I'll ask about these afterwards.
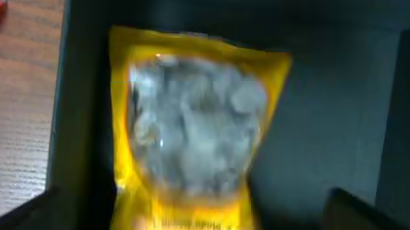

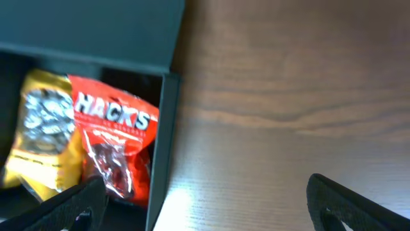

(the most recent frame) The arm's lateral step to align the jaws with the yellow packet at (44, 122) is 193 mm left.
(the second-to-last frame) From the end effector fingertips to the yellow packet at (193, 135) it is 59 mm.
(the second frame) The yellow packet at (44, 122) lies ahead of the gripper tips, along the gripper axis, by 150 mm.
